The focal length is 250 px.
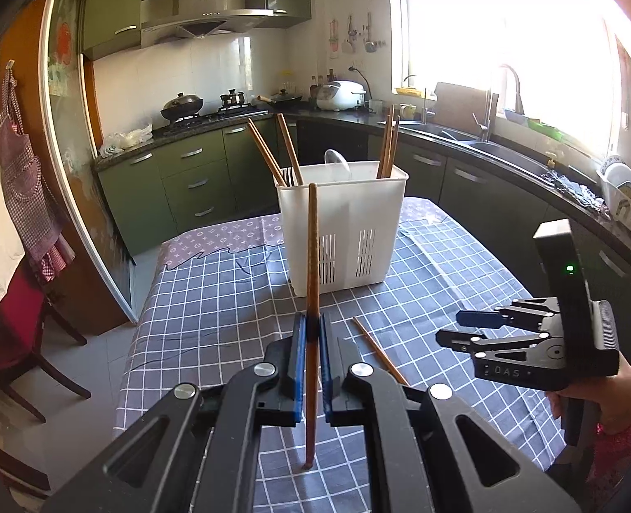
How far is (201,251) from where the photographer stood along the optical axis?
432 millimetres

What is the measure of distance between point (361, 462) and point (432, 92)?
1697mm

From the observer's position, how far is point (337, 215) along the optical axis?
0.267m

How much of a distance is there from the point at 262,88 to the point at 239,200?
1.090 meters

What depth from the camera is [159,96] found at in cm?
141.5

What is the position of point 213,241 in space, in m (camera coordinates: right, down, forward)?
(-0.192, -0.028, 0.454)

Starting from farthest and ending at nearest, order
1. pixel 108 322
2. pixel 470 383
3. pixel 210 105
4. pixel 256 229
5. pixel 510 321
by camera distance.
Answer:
pixel 210 105 > pixel 108 322 > pixel 256 229 > pixel 470 383 > pixel 510 321

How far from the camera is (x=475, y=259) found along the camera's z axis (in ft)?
1.277

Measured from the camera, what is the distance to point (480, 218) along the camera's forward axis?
0.751 meters

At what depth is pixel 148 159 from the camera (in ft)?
4.095

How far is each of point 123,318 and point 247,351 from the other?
1.288 m

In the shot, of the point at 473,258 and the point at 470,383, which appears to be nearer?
the point at 470,383

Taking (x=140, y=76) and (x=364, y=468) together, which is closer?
(x=364, y=468)

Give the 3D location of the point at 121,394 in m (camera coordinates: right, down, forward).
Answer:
(-0.235, 0.168, 0.207)

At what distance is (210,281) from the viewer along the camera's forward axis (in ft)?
1.206

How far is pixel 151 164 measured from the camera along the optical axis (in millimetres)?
1279

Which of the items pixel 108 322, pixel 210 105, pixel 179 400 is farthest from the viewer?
pixel 210 105

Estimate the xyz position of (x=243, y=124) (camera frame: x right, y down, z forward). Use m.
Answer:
(-0.482, -0.898, 1.513)

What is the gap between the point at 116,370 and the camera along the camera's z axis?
0.887 metres

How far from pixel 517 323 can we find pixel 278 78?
8.158ft

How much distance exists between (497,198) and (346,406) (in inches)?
34.41

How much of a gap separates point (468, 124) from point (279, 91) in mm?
1638

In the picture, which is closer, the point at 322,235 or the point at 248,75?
the point at 322,235
